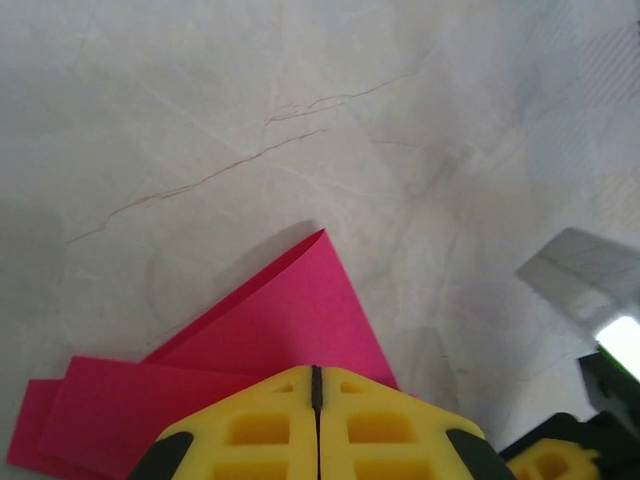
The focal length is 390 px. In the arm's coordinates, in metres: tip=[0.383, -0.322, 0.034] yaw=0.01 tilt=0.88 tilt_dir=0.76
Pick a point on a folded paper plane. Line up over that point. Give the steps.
Folded paper plane: pixel (275, 330)
Going straight down, the gripper lands at: (284, 379)
Offset right in the image: about -0.006 m
Offset up in the image: about 0.013 m
Image right, in the arm's axes = (cos(yaw), sin(yaw)) = (cos(0.01), sin(0.01)) = (1.000, 0.010)
Image up, in the arm's axes = (-sin(yaw), cos(yaw)) = (-0.010, 1.000)
Move = offset right * image right + offset up * image up = -0.006 * (1.000, 0.010) + 0.013 * (-0.010, 1.000) = (-0.006, 0.013) m
Goal = tip + move = (0.383, -0.322) + (-0.006, 0.013) = (0.377, -0.309) m
Distance to move = sqrt((-0.006)^2 + 0.013^2) = 0.014 m
Lined up to begin with (within 0.02 m)? 0.014 < 0.02, so yes
